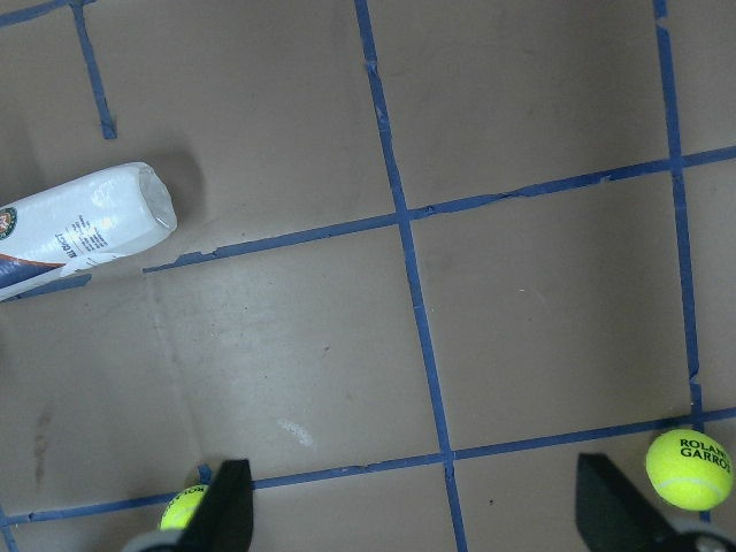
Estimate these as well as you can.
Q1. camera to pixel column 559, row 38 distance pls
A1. about 44.1cm

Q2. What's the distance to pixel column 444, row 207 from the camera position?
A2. about 47.5cm

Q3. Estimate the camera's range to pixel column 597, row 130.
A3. about 45.4cm

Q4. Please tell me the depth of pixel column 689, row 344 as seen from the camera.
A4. about 48.7cm

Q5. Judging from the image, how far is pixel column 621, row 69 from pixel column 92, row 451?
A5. about 62.1cm

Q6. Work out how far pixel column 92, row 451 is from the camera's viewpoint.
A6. about 54.8cm

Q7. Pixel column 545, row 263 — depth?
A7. about 48.0cm

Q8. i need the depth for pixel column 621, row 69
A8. about 44.3cm

